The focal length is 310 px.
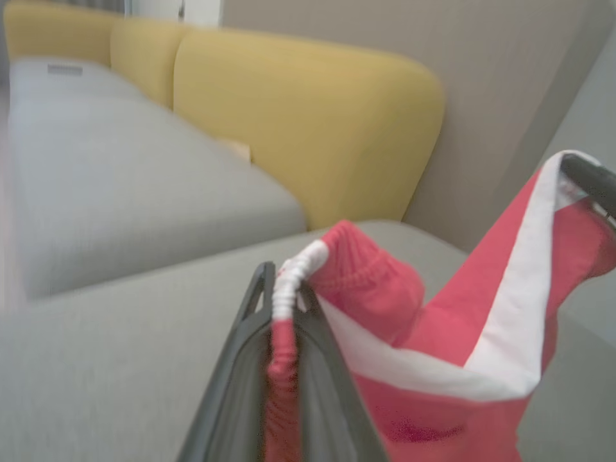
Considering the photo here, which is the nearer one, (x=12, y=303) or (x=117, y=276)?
(x=117, y=276)

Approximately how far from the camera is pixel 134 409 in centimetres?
22.3

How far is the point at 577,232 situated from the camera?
0.607 ft

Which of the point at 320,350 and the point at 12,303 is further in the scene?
the point at 12,303

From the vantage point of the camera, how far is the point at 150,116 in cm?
105.0

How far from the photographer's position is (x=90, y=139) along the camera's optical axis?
0.732 metres

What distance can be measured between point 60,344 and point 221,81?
102.8 centimetres

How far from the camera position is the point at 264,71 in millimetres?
903

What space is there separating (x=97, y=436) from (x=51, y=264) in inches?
13.92

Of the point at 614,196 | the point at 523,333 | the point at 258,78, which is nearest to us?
the point at 523,333

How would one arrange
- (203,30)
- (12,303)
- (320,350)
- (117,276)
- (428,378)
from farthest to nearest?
1. (203,30)
2. (12,303)
3. (117,276)
4. (428,378)
5. (320,350)

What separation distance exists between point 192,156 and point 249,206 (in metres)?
0.257

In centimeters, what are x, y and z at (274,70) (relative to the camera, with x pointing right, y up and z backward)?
(-9.4, 44.3, -87.3)

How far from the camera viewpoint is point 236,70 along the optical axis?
1002mm

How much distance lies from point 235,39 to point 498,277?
116.8cm

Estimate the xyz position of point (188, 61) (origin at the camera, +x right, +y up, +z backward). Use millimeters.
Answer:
(-484, 689, -1252)

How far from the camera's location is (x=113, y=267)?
0.476m

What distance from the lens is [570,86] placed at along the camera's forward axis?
788 mm

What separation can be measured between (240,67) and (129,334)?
93.2 cm

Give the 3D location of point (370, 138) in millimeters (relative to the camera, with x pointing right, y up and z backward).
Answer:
(133, 200, -701)

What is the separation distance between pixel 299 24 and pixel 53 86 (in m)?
1.006

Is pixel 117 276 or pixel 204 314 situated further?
pixel 117 276

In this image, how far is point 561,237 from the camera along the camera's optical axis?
186 mm
